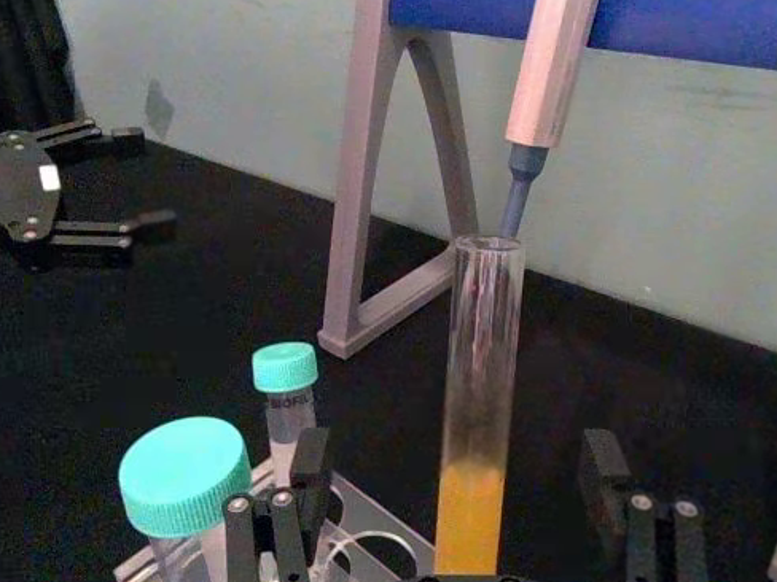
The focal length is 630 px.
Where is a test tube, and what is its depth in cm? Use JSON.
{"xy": [489, 261], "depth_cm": 15.0}
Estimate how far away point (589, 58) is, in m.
0.414
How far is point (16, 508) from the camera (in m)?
0.305
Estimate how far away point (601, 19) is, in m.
0.276
